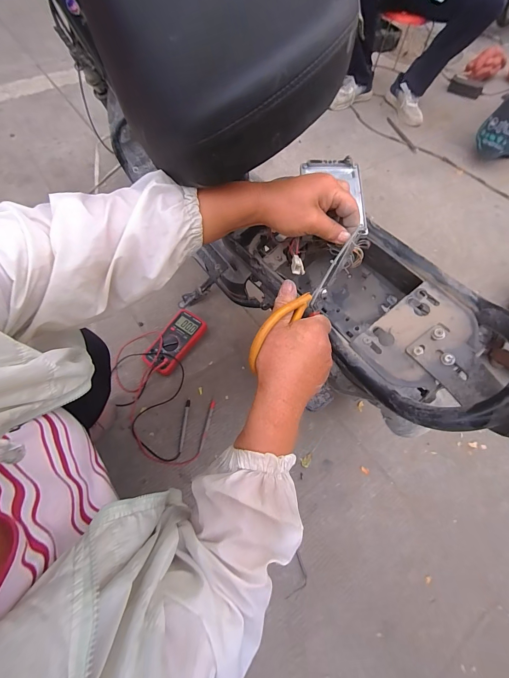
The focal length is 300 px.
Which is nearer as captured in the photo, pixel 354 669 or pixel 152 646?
pixel 152 646

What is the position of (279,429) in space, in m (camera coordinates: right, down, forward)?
(0.024, 0.088, 0.291)

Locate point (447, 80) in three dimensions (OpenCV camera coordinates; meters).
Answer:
(1.126, -1.508, 1.752)

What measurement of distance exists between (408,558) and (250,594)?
601mm

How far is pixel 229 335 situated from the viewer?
0.90m

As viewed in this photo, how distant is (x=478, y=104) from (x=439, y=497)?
6.753 ft

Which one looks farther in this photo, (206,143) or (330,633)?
(330,633)

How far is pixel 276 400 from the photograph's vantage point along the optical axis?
0.29 m

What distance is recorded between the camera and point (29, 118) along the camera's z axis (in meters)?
1.39

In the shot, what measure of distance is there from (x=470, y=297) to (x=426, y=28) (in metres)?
2.33

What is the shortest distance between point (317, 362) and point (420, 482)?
64.2 centimetres

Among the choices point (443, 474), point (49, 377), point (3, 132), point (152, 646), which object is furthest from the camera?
point (3, 132)

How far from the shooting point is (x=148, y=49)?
0.26m

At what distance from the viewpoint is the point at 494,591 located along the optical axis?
0.65 meters

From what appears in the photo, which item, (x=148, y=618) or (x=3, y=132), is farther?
(x=3, y=132)

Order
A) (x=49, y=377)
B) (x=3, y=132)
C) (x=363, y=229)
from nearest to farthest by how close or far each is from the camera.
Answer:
(x=49, y=377) → (x=363, y=229) → (x=3, y=132)

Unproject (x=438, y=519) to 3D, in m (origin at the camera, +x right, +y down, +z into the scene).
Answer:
(0.432, 0.423, 0.704)

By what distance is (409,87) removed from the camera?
1511 mm

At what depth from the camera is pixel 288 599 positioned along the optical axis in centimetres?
62.2

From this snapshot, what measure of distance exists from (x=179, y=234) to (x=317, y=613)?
0.79 m

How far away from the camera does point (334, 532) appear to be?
689 mm

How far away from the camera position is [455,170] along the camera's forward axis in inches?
54.10

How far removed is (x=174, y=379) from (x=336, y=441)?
46.2 cm
